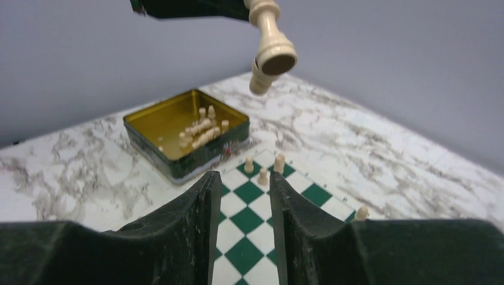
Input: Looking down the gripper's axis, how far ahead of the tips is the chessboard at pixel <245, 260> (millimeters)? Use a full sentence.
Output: The along-axis distance from the fingertips to the chessboard at pixel <245, 260> works out to 12 millimeters.
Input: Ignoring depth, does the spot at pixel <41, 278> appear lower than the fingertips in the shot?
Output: Yes.
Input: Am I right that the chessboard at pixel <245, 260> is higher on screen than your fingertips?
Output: No.
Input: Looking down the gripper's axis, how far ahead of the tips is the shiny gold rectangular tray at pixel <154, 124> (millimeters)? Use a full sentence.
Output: The along-axis distance from the fingertips to the shiny gold rectangular tray at pixel <154, 124> works out to 284 millimeters.
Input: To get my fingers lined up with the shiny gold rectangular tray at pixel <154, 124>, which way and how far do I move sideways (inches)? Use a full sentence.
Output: Taken left-right from the claw, the shiny gold rectangular tray at pixel <154, 124> is located 7.6 inches left.
